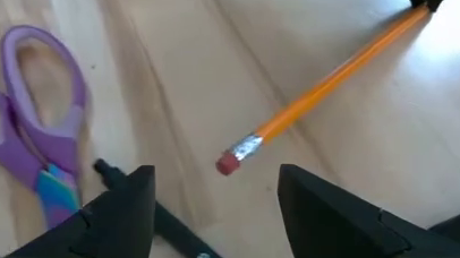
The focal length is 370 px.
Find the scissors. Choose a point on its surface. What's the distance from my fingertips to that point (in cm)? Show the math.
Where the fingertips would meet: pixel (225, 187), depth ≈ 10.9 cm
Scissors: pixel (47, 173), depth ≈ 16.6 cm
Ahead = object depth − fingertip depth = 16.6 − 10.9 = 5.7 cm
Right of the fingertips ≈ -7.5 cm
Down from the fingertips ≈ 0.4 cm
Straight-line distance = √(ahead² + right² + down²) = √(5.7² + (-7.5)² + 0.4²) = 9.4 cm
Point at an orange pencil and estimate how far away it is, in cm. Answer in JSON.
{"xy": [300, 106], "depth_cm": 18.2}
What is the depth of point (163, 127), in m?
0.182
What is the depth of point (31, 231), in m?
0.158
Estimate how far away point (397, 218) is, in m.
0.072
